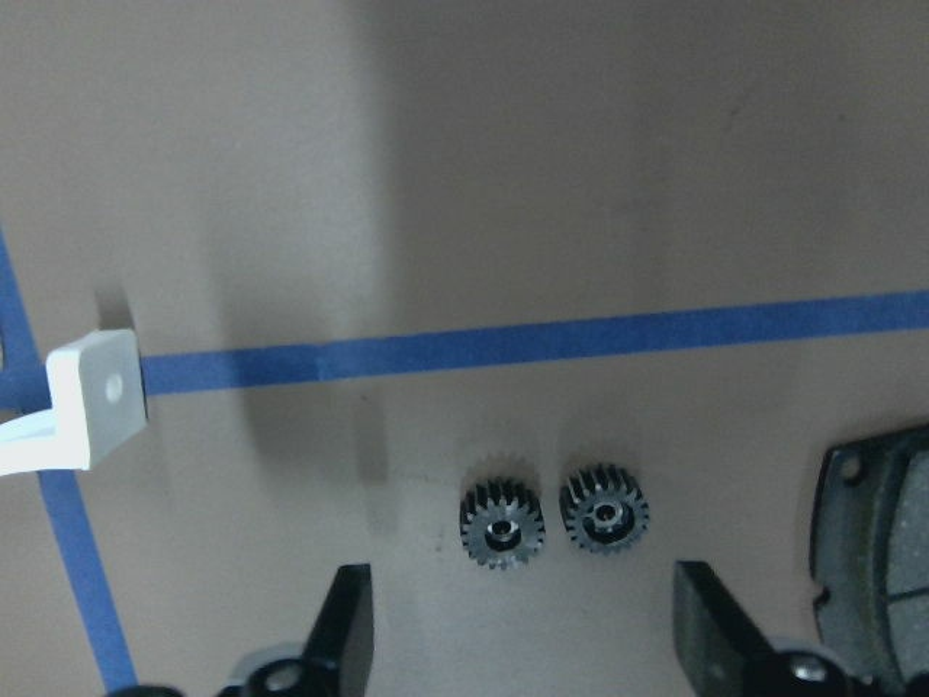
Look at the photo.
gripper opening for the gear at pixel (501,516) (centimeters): 2
